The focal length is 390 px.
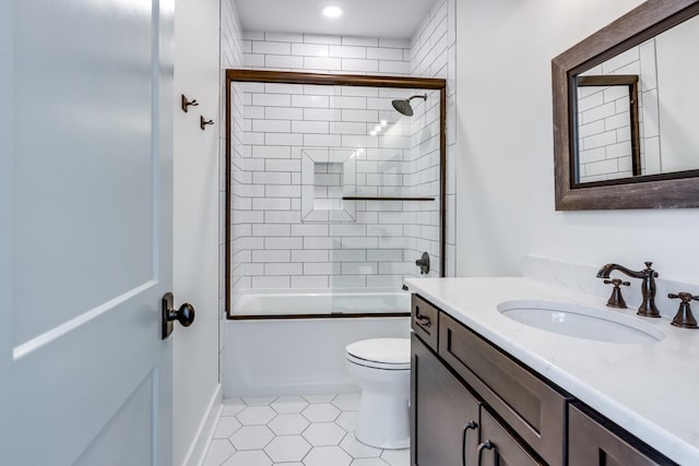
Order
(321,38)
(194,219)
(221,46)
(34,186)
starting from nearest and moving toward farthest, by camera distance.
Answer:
(34,186), (194,219), (221,46), (321,38)

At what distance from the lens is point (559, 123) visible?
146 centimetres

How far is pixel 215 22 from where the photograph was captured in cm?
218

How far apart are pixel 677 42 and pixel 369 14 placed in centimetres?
238

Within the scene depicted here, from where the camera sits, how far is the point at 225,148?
8.26 ft

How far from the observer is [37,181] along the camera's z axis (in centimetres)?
46

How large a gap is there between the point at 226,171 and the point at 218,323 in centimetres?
97

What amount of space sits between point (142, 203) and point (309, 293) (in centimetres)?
260

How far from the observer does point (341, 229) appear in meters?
2.91

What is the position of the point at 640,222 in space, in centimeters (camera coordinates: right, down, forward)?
(86, -3, 114)

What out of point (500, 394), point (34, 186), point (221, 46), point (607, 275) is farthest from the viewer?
point (221, 46)

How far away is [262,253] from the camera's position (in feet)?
10.8

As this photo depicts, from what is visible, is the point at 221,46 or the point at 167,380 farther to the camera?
the point at 221,46

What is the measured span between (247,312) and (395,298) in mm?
1056

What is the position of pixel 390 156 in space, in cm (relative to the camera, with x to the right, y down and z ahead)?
(30, -56, 284)

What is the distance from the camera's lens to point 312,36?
10.9 feet

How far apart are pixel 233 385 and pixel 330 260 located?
1.27m

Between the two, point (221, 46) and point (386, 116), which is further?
point (386, 116)

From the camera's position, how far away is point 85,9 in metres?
0.55

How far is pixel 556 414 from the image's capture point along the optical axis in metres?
0.70

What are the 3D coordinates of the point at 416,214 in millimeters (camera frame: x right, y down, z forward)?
(485, -134, 2795)

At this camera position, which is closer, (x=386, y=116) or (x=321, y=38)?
(x=386, y=116)

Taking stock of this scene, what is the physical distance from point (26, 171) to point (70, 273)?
152 millimetres
